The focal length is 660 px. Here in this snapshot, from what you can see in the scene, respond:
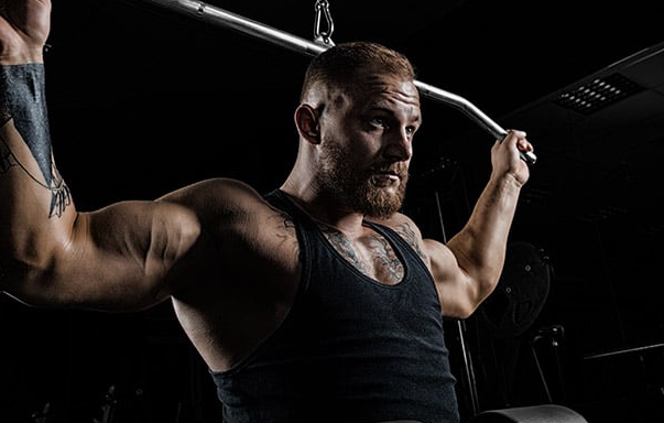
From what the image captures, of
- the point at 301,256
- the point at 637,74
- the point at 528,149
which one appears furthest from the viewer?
the point at 637,74

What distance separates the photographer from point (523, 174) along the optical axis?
192 centimetres

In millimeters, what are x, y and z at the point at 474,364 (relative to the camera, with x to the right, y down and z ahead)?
(875, 940, 4122)

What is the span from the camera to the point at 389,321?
1.27 metres

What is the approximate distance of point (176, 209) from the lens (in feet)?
4.06

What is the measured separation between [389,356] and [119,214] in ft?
1.81

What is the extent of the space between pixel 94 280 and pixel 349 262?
1.66 ft

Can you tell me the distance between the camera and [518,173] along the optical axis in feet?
6.20

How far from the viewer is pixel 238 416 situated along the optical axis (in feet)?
3.99

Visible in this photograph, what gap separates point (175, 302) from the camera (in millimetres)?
1302

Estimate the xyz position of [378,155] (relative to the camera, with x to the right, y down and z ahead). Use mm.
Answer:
(96, -115, 1370)

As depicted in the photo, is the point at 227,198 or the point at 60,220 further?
the point at 227,198

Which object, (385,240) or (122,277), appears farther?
(385,240)

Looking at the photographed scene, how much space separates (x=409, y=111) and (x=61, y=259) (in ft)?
2.52

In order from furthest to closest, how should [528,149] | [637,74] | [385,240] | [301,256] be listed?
[637,74]
[528,149]
[385,240]
[301,256]

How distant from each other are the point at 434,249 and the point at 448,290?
0.38 feet

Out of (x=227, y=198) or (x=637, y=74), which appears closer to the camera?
(x=227, y=198)

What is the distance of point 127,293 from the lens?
1115mm

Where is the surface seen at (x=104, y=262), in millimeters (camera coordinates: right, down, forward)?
(-373, 84, 1075)

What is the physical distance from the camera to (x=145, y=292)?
1150 mm

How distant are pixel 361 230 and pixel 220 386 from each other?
1.58 ft

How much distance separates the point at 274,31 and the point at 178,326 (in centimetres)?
711

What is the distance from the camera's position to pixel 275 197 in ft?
4.86
